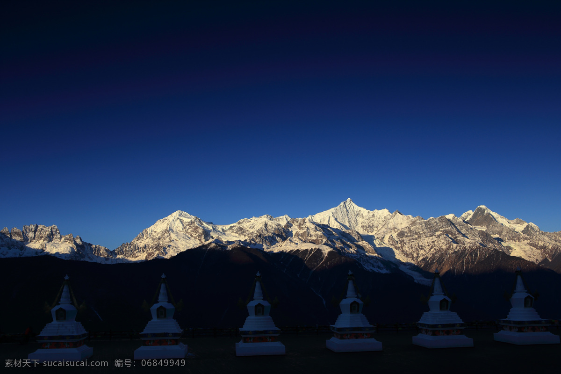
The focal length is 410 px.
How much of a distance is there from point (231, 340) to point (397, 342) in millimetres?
17852

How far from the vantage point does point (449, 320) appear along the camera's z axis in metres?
39.2

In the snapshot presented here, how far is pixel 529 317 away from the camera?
134 feet

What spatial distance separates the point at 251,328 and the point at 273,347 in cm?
247

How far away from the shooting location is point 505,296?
44.0 metres

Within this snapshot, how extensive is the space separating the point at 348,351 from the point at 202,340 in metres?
17.9

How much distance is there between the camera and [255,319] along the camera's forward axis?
1448 inches

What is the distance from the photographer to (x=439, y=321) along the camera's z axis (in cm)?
3875

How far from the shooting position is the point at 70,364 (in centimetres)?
3256

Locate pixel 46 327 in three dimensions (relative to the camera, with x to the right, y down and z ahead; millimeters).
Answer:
(-19730, 11862, 34594)

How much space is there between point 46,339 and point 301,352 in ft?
71.1

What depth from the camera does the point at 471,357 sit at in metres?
33.0

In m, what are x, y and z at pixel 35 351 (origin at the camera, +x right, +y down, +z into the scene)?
(-21.38, 14.37, 35.84)

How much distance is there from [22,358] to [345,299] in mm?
28767

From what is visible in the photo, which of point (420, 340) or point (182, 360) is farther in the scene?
point (420, 340)

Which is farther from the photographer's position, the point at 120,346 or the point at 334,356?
the point at 120,346

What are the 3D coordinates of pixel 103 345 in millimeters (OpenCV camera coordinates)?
(-18375, 16482, 42688)

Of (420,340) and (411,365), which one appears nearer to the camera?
(411,365)

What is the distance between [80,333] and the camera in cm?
3497

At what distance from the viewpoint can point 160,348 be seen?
34.5 meters

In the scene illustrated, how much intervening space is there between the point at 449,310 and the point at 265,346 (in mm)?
18906
